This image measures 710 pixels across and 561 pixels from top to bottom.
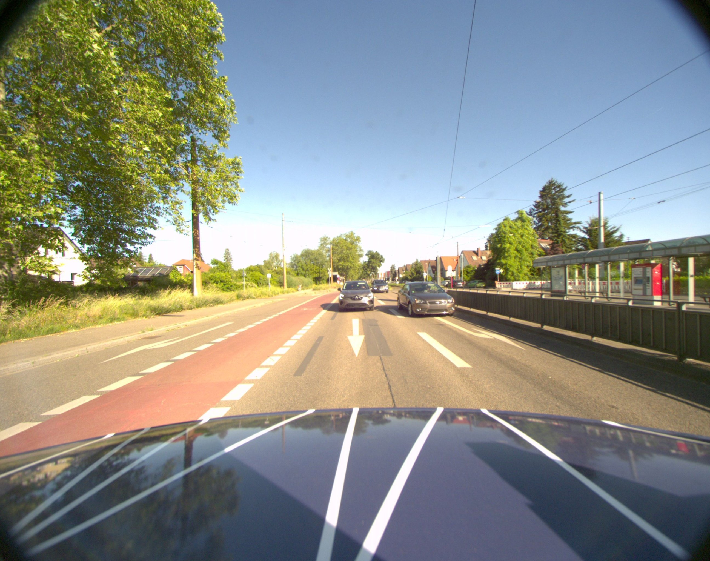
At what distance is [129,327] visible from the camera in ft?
30.2

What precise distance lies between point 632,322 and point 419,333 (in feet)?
14.7

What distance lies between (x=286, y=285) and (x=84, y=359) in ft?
89.2

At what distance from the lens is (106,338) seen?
7.66 meters

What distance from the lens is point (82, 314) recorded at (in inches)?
367

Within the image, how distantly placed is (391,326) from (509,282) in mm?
34625

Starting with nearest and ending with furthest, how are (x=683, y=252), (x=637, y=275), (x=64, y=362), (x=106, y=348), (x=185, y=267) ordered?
(x=64, y=362)
(x=106, y=348)
(x=683, y=252)
(x=637, y=275)
(x=185, y=267)

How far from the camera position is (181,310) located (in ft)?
41.7

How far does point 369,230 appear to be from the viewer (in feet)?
110

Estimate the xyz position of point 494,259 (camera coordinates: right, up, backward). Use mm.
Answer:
(22836, 3948, -41313)

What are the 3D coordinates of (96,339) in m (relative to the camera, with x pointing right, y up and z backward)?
(-7.86, -1.69, -7.54)

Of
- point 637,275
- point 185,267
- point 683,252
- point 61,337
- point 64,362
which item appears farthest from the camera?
point 185,267

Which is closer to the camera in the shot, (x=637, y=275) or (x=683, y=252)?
(x=683, y=252)

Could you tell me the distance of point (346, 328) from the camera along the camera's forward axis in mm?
8747

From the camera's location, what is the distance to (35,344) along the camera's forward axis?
6.82m

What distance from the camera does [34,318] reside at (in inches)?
318

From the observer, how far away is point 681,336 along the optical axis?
3.81 m

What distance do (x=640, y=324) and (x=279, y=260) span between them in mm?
78276

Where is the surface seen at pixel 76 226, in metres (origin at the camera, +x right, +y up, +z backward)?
(-15.29, 3.11, -13.64)

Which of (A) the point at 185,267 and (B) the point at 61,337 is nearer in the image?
(B) the point at 61,337

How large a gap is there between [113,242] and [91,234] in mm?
898

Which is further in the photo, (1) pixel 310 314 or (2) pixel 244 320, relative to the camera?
(1) pixel 310 314

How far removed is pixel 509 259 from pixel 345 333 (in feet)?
130
